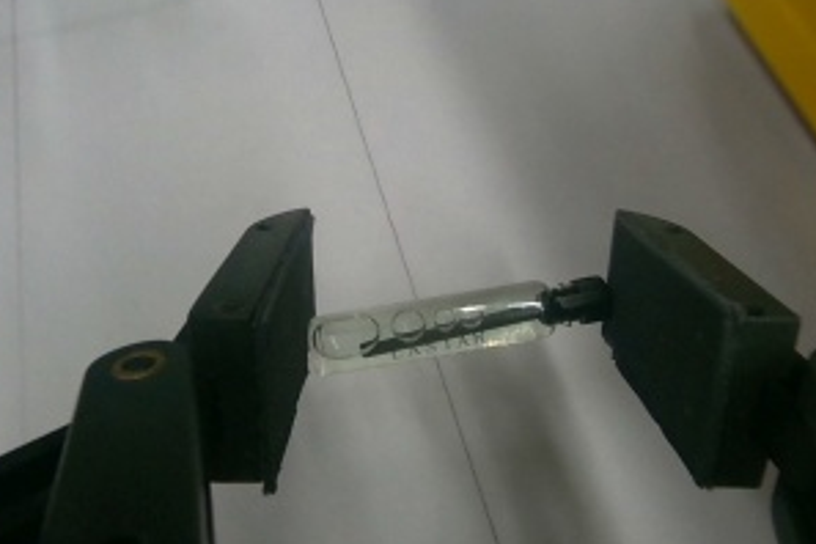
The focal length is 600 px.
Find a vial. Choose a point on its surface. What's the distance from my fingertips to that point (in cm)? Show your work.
Where the fingertips would meet: pixel (455, 262), depth ≈ 11.2 cm
Vial: pixel (391, 333), depth ≈ 8.4 cm
Forward = object depth − fingertip depth = 8.4 − 11.2 = -2.8 cm
Right of the fingertips ≈ -1.1 cm
Down from the fingertips ≈ 0.8 cm
Straight-line distance = √(forward² + right² + down²) = √((-2.8)² + (-1.1)² + 0.8²) = 3.1 cm
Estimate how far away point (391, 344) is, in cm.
8.3
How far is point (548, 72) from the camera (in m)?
0.171
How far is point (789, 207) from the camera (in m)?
0.151
